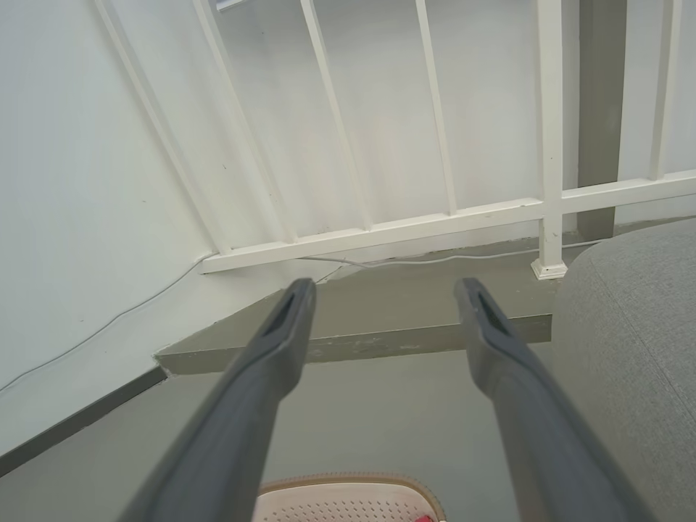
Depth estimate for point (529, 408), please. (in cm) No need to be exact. 7 cm
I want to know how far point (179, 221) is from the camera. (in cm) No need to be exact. 90 cm
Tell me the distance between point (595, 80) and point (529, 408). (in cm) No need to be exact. 94 cm
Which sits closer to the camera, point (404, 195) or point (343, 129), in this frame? point (343, 129)
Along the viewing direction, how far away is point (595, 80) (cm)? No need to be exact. 73 cm
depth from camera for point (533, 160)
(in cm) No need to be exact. 89 cm
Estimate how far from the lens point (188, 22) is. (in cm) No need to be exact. 80 cm
